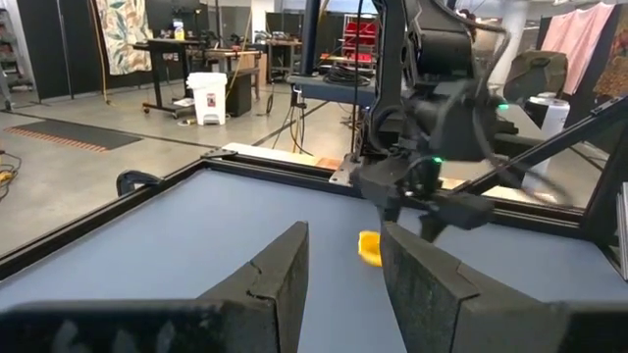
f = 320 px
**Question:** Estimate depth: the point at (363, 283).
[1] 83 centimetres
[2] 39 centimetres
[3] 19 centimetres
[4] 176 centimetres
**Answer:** [2] 39 centimetres

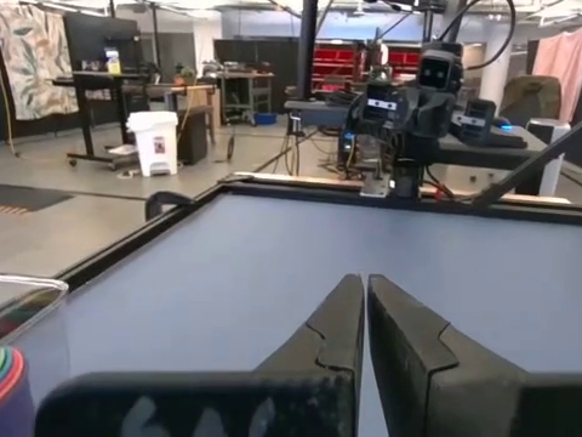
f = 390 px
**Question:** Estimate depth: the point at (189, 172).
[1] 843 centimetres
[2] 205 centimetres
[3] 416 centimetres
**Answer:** [3] 416 centimetres

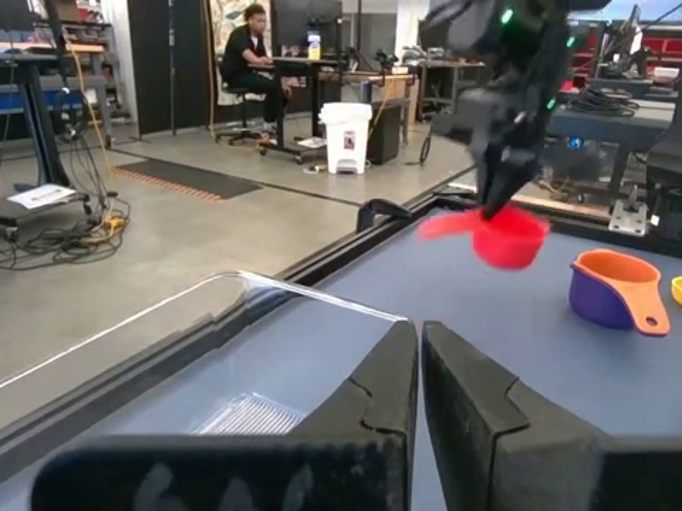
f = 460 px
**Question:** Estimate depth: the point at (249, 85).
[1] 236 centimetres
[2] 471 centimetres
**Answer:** [2] 471 centimetres

